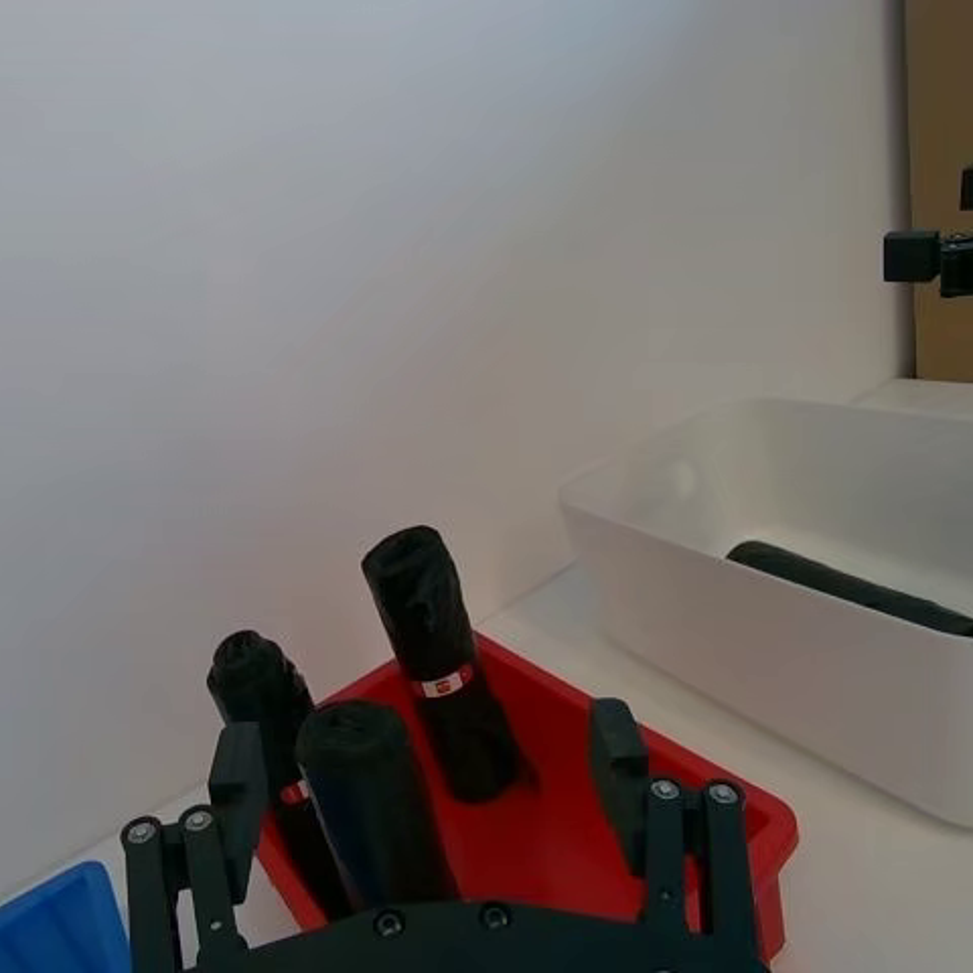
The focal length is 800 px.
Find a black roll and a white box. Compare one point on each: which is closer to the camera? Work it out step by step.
Black roll: at (410, 568), depth ~ 39.5 cm
White box: at (905, 501), depth ~ 50.8 cm
Depths: 39.5 < 50.8
Closer to the camera: black roll
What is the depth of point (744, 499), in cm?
61.0
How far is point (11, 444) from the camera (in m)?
0.449
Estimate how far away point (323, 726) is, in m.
0.287
